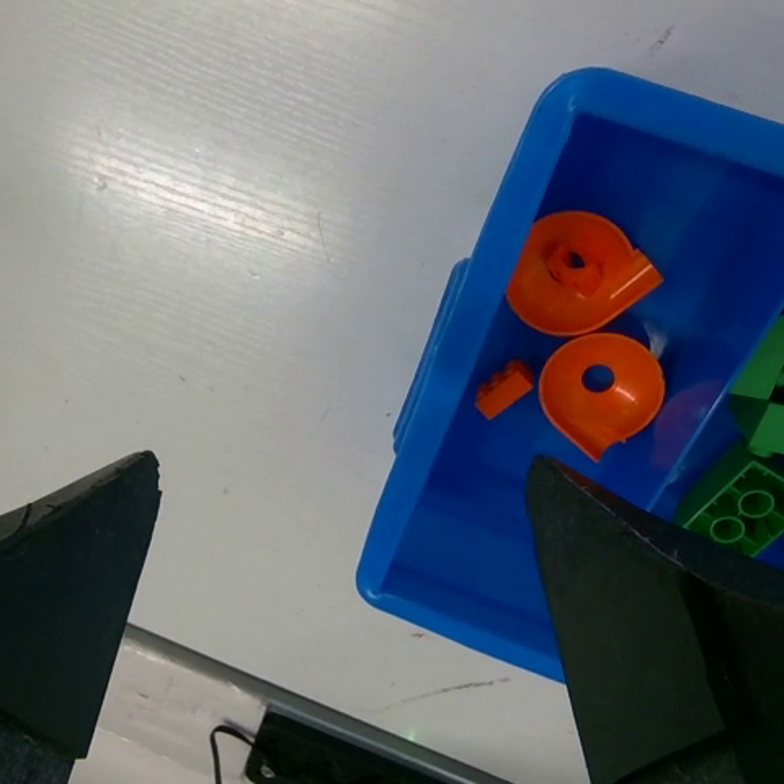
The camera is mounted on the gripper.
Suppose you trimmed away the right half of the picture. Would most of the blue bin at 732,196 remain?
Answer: no
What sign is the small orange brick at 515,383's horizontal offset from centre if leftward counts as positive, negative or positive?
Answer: negative
